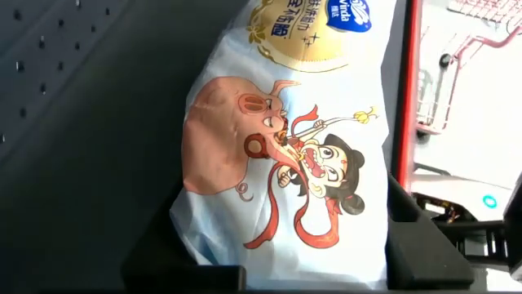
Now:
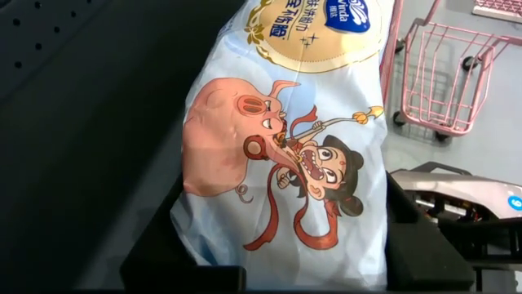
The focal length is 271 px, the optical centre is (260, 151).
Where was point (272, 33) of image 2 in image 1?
moved
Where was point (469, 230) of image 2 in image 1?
[449, 230]
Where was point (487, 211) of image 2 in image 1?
[464, 209]
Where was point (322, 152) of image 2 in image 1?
moved
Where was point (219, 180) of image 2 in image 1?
moved
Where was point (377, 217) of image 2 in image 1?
on the gripper
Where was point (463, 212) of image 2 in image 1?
[442, 211]
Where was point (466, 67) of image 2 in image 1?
[443, 64]
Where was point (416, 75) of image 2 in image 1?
hidden
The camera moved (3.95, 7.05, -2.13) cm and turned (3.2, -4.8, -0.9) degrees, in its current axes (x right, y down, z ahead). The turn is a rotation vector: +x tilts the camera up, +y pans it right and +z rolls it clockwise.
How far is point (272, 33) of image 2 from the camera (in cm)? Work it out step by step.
Match in image 1: it moved, so can't triangulate
Depth by eye: about 11.6 cm
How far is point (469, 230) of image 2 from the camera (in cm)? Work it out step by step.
Match in image 1: (449, 230)
Lens distortion: small
Without the rotation = (449, 230) rotated by (-3.2, 4.8, 0.9) degrees = (488, 256)
Disparity in y = 256 - 230 = 26 px
Pixels from centre = 256 - 151 = 105 px
Depth = (focal length * move down - pixels from centre * move ahead) / disparity = (271 * 7.05 - 105 * (-2.13)) / 26 = (1910.55 - (-223.65)) / 26 = 2134.2 / 26 = 82.1 cm
